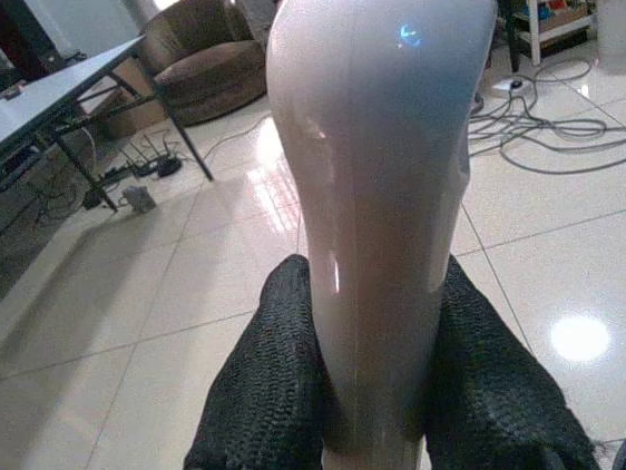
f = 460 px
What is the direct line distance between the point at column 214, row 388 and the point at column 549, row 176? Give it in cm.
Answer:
120.2
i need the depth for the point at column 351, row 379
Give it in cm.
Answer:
6.3
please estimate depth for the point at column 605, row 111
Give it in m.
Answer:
1.196
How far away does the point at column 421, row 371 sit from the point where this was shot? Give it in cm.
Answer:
6.4
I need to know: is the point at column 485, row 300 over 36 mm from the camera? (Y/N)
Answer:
Y
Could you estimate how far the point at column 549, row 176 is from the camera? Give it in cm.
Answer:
109.0
